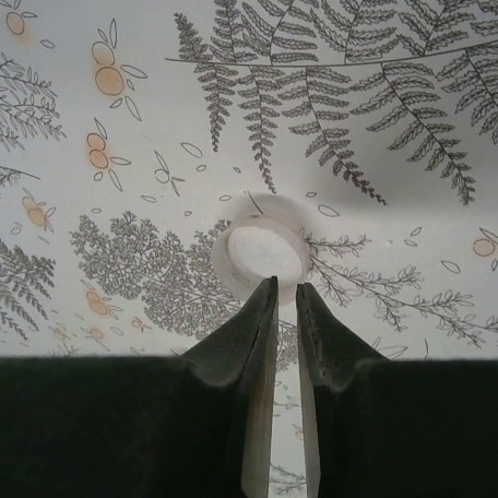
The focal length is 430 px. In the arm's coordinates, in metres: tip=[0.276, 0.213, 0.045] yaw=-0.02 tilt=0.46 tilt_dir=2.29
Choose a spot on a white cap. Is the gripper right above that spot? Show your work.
White cap: pixel (259, 253)
Going straight down, the gripper lands at: (314, 240)
Gap right in the picture ≈ -0.025 m
Gap up in the picture ≈ -0.011 m
Picture right, in the arm's axes = (cos(yaw), sin(yaw)) = (cos(-0.02), sin(-0.02)) = (1.000, -0.020)
Picture up, in the arm's axes = (-sin(yaw), cos(yaw)) = (0.020, 1.000)
Move = gap right × picture right + gap up × picture up = -0.025 × (1.000, -0.020) + (-0.011) × (0.020, 1.000) = (-0.025, -0.010) m
Goal = tip + move = (0.276, 0.213) + (-0.025, -0.010) = (0.251, 0.203) m
Length of the move = √((-0.025)² + (-0.010)²) = 0.027 m
Lined up (within 0.02 m)? 0.027 ≥ 0.02, so no
